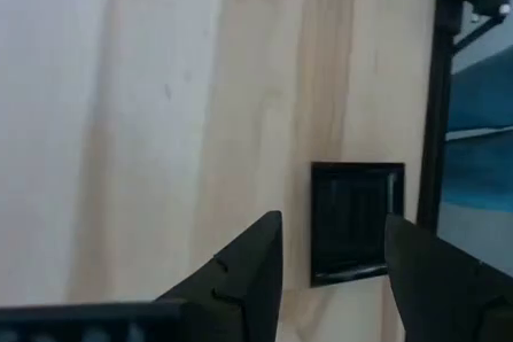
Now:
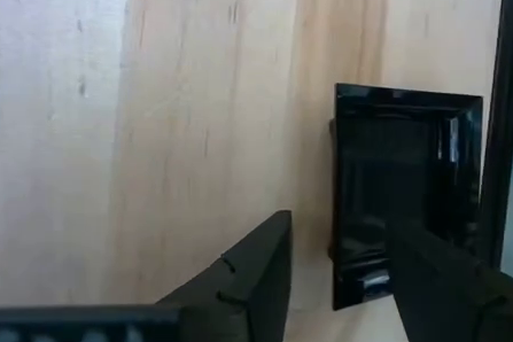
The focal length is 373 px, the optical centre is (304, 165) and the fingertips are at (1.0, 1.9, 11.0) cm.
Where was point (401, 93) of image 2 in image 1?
[352, 164]
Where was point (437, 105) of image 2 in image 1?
[377, 168]
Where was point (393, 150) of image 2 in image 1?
[349, 195]
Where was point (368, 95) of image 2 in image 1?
[332, 166]
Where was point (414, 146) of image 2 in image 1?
[364, 192]
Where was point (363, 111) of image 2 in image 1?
[330, 174]
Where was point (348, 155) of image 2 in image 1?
[320, 198]
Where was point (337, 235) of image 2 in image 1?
[314, 244]
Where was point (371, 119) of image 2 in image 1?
[335, 178]
